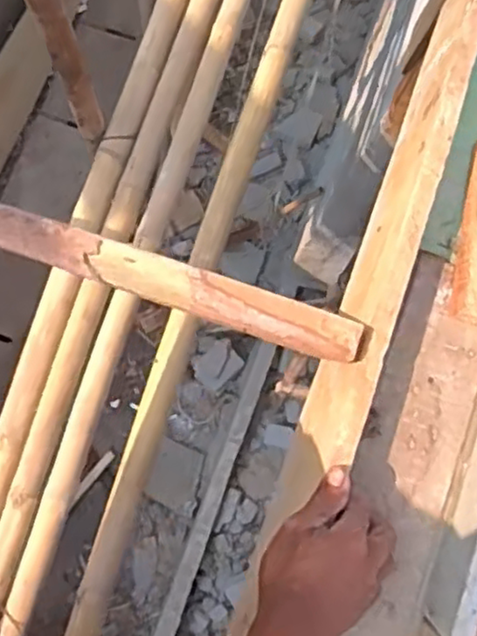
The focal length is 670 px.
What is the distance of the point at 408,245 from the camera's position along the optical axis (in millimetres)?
570

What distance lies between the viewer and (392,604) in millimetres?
619

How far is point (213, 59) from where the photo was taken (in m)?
1.29

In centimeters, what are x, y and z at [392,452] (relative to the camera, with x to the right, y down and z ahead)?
(13.2, 11.1, 60.7)

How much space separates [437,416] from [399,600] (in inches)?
6.27

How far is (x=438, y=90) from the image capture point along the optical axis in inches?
23.83

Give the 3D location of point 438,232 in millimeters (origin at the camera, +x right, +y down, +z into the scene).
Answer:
(188, -84, 636)

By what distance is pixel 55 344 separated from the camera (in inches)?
47.26

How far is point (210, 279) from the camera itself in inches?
21.59

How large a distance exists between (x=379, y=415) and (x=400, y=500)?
72mm

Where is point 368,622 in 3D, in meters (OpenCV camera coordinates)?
(0.109, 0.254, 0.620)

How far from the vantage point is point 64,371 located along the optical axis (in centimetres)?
120.8

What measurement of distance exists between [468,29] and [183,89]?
0.79 m

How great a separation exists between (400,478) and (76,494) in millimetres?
759

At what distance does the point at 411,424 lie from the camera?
610 mm

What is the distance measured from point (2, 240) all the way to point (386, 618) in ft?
1.50

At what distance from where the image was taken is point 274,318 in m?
0.55
